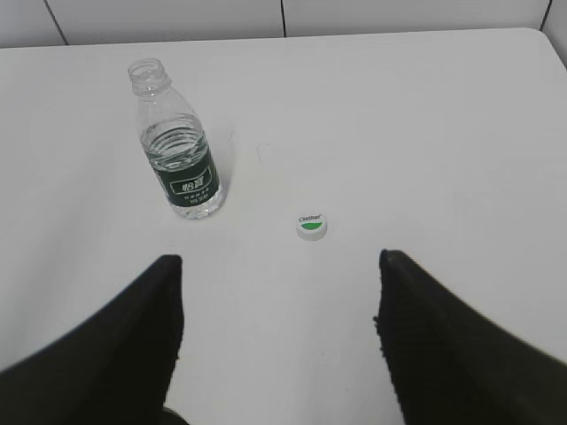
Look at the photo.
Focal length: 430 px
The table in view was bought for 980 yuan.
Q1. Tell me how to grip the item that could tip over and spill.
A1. Gently around the middle, keeping it upright.

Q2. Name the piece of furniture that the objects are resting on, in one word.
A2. Table

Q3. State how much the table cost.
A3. The table cost 980 yuan.

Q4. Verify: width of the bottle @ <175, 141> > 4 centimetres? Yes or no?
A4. Yes

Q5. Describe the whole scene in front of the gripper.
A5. A clear plastic bottle with a dark green label stands on a white tabletop, partly filled with clear liquid. A small white cap with a green mark lies apart from it, to its right. Two dark gripper fingers reach in from the bottom corners of the view.

